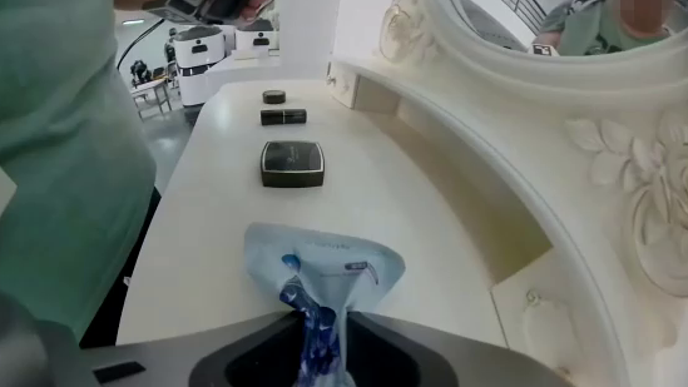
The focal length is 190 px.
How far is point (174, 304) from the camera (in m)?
0.105
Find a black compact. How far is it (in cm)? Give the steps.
Pixel: (290, 165)
Edge pixels: (261, 164), (323, 164)
Apparent size = 323 - 261 = 62 px
Physical size ~ 6.4 cm
Distance = focal length * physical size / apparent size = 190 * 6.4 / 62 = 19.6 cm
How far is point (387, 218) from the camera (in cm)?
17.7
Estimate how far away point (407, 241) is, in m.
0.162
